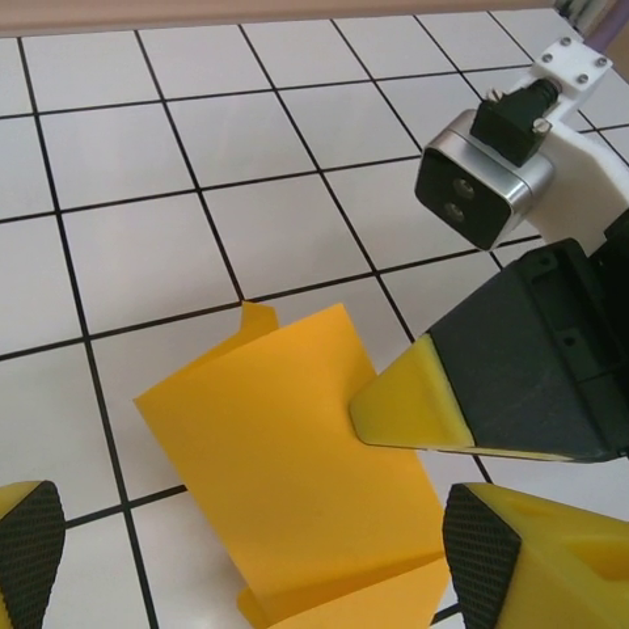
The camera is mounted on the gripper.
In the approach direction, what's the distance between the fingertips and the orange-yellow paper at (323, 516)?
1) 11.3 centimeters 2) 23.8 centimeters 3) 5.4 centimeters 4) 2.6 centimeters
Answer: 3
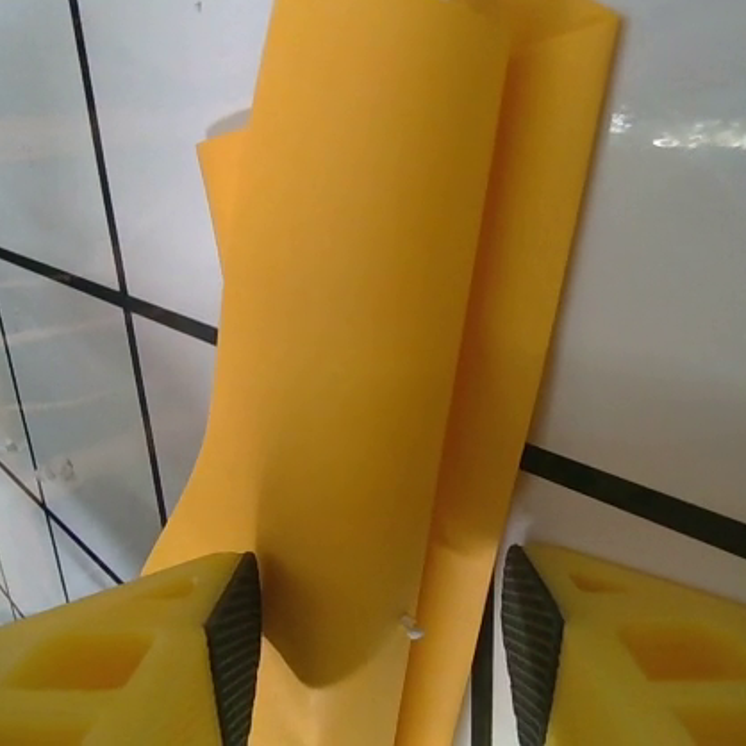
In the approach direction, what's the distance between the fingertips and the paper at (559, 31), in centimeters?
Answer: 0.6 centimeters
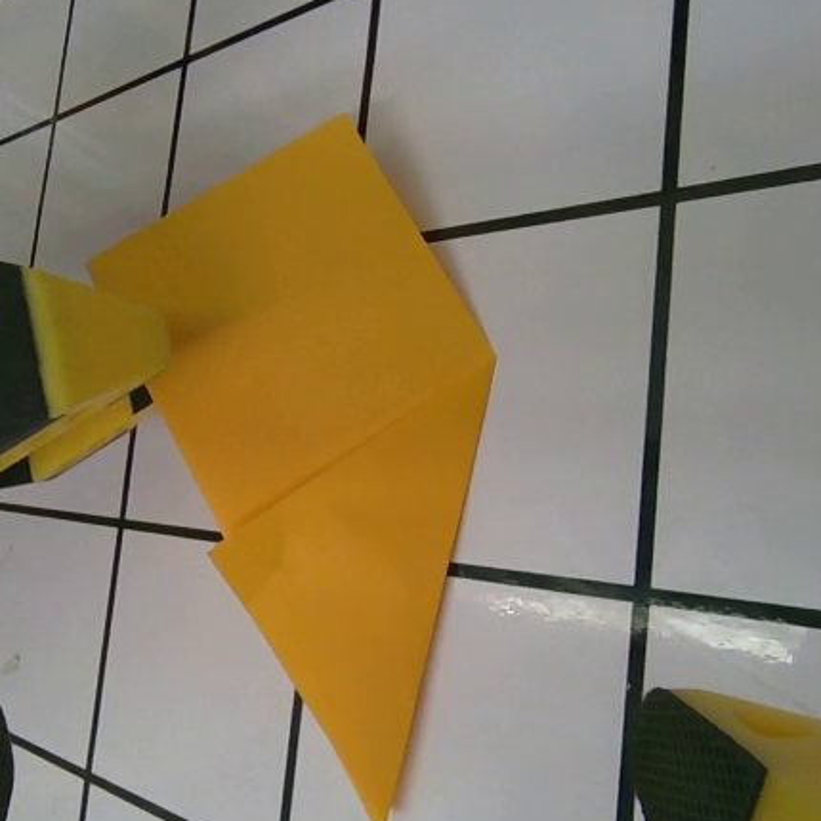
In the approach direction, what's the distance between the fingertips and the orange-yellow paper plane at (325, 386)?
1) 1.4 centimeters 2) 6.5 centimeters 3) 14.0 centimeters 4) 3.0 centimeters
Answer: 3
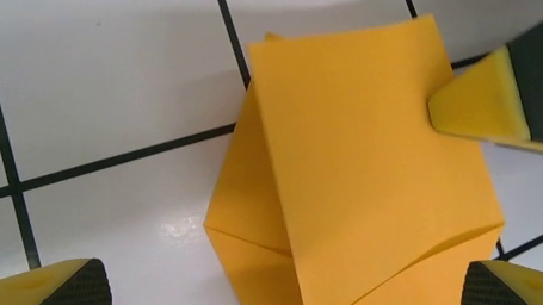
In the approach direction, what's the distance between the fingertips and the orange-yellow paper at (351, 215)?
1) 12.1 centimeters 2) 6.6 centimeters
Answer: 2
